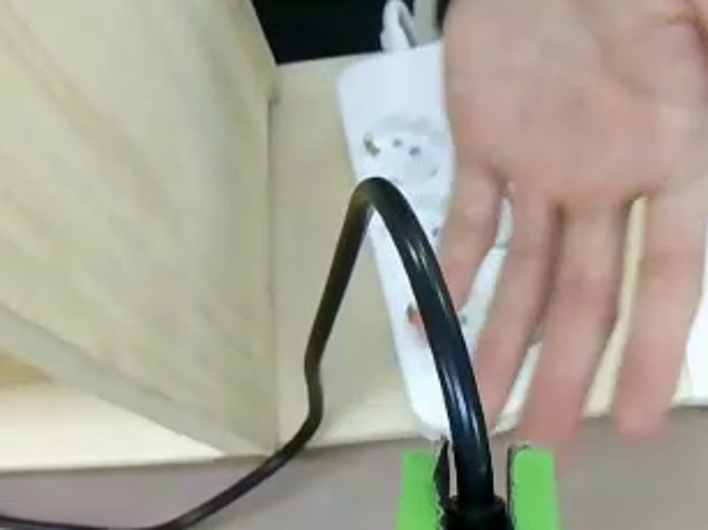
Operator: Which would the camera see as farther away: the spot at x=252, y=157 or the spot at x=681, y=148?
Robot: The spot at x=252, y=157.
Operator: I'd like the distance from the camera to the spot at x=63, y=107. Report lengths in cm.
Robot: Roughly 18.2 cm.
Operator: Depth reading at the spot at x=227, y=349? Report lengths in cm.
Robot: Roughly 30.5 cm.
